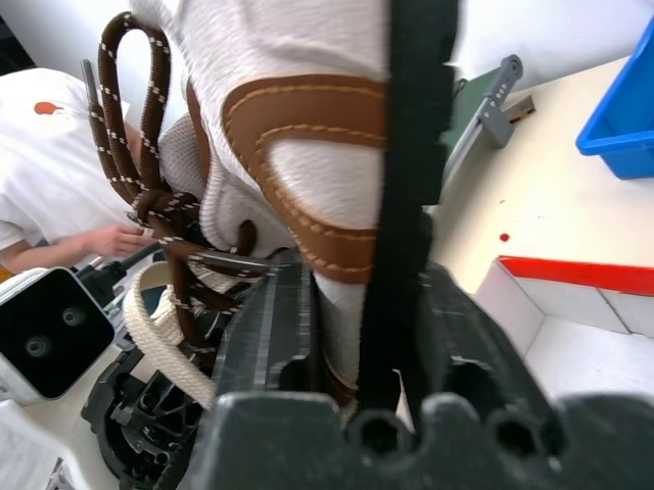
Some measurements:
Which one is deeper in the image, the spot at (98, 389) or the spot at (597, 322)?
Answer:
the spot at (597, 322)
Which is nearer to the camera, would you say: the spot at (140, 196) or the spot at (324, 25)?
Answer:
the spot at (324, 25)
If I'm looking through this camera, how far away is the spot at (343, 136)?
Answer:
0.064 m
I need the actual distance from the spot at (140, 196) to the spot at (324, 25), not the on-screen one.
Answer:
0.064 m
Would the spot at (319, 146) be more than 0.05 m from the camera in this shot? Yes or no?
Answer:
yes
